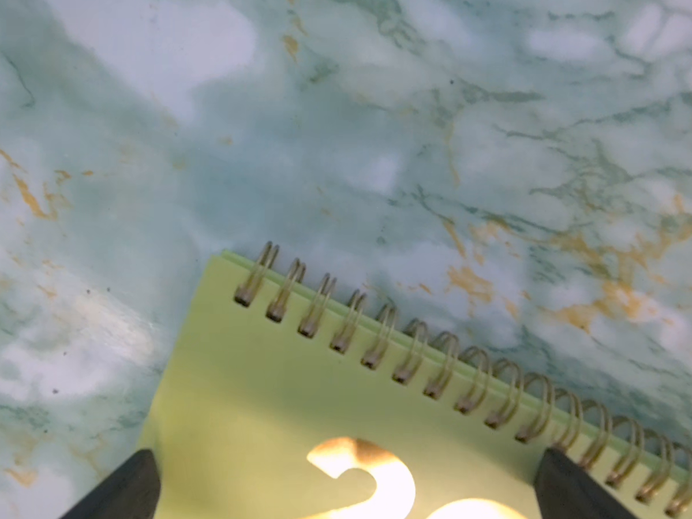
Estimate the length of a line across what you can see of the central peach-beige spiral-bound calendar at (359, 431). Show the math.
Physical size ≈ 14.0 cm
Edge pixels: (143, 431), (654, 431)
Apparent size = 654 − 143 = 511 px
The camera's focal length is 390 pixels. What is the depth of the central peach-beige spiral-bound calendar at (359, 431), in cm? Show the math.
Depth = focal length × physical size ÷ apparent size = 390 × 14.0 ÷ 511 = 10.7 cm
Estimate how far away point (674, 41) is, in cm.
9.7
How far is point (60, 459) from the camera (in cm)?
11.8
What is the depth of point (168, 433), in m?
0.099
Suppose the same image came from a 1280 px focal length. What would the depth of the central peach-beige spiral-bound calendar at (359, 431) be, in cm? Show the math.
Depth = focal length × physical size ÷ apparent size = 1280 × 14.0 ÷ 511 = 35.1 cm
